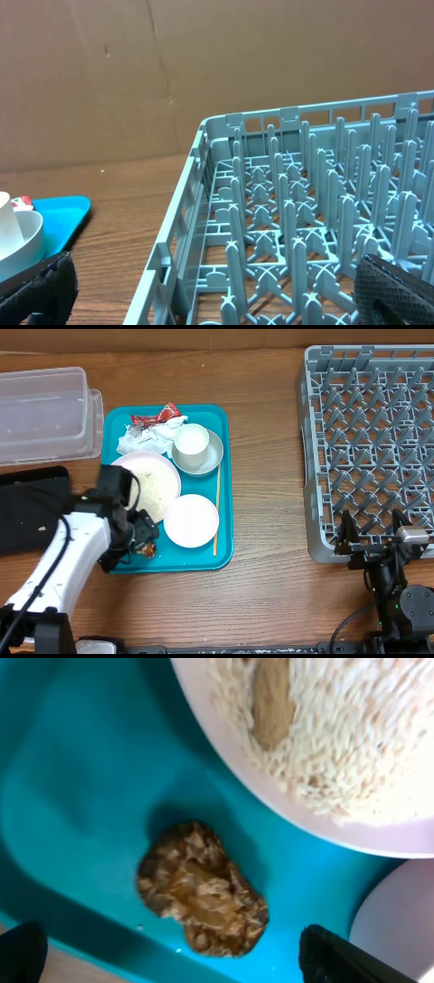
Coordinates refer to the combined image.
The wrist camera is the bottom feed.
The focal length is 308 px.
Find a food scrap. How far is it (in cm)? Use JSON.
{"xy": [202, 888], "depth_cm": 11.3}
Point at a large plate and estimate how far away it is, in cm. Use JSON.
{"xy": [400, 822], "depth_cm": 11.8}
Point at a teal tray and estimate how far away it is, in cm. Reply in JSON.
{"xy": [52, 799], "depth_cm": 11.7}
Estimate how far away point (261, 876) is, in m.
0.134
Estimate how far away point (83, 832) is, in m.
0.123
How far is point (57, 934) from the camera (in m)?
0.130
